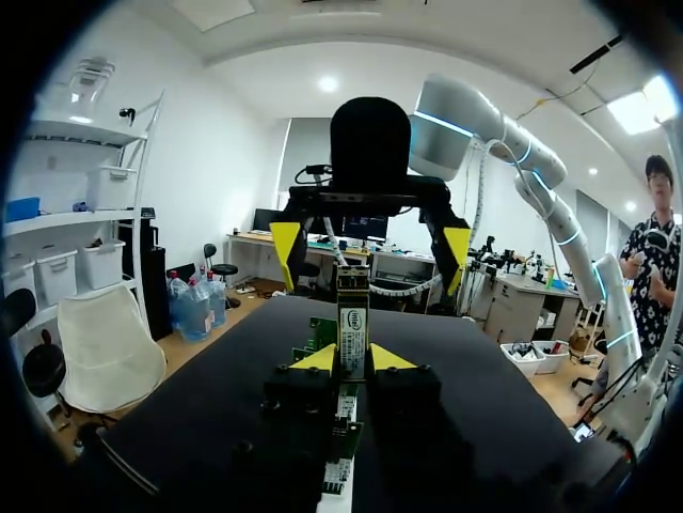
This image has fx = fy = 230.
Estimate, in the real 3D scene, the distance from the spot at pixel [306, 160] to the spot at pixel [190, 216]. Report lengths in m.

Looks like 1.82 m.

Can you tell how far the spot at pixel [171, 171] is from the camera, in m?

It's about 1.46 m away.

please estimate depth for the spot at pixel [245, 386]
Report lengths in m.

I'd say 0.29 m.

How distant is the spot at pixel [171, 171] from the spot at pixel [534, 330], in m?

3.72 m

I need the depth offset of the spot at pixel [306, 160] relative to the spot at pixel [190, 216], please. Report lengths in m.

Close to 1.12 m.

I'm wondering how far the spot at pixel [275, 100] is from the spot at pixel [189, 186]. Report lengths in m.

My estimate is 1.59 m.

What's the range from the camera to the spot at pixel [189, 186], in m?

Approximately 1.75 m.

